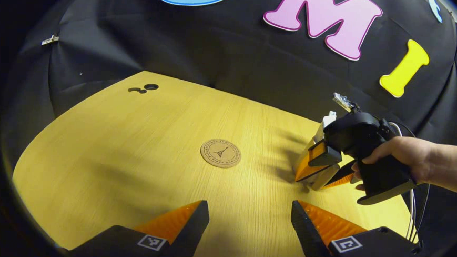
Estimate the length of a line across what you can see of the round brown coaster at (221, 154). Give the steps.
Real size ≈ 9.1 cm
Opposite edges: (201, 146), (239, 159)
Apparent size = √((239 - 201)² + (159 - 146)²) = 40 px
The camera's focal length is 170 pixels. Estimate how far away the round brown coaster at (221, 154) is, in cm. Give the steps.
Distance from the camera = focal length · real size / apparent size = 170 · 9.1 / 40 = 38.7 cm
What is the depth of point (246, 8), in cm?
36.4
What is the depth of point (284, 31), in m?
0.413
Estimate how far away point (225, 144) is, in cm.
39.6
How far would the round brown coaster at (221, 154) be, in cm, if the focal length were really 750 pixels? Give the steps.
Distance from the camera = focal length · real size / apparent size = 750 · 9.1 / 40 = 170.6 cm
